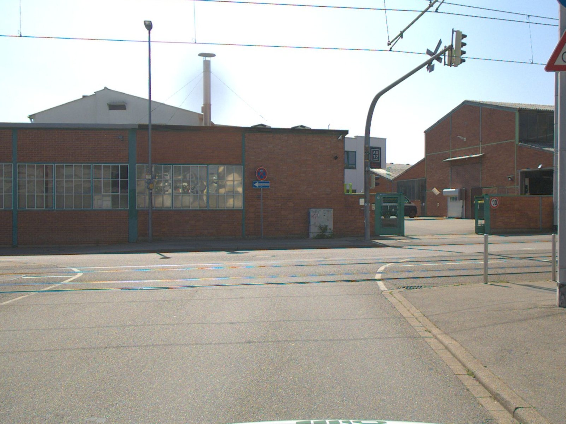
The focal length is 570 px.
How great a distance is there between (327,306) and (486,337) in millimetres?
2621

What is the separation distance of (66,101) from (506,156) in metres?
32.1

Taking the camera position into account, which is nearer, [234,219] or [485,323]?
[485,323]

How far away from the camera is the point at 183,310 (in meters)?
7.96

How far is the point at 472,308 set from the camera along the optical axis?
7.72 meters

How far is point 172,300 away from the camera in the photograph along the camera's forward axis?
8748 millimetres

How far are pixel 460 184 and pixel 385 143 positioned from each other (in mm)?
32408

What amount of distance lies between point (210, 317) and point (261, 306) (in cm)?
101

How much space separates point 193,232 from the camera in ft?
88.2

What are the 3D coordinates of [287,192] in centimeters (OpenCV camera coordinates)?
(23, -91, 2771)

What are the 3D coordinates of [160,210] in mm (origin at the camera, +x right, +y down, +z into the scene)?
(-5632, -67, 26621)

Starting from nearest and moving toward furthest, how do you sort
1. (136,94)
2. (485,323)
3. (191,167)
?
(485,323)
(191,167)
(136,94)

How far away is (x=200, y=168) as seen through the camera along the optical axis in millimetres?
26935

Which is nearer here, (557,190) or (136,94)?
(557,190)

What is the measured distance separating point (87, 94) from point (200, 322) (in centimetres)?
3933

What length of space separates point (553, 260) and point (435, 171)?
3456cm

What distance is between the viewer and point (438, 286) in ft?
32.5

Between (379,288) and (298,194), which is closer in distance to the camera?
(379,288)

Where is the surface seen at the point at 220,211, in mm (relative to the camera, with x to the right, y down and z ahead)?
(-2955, -26, 27135)

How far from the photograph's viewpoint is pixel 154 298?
895 centimetres

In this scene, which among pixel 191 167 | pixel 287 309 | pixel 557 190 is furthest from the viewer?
pixel 557 190

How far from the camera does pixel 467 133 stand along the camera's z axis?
144 ft

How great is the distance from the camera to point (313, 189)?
1100 inches
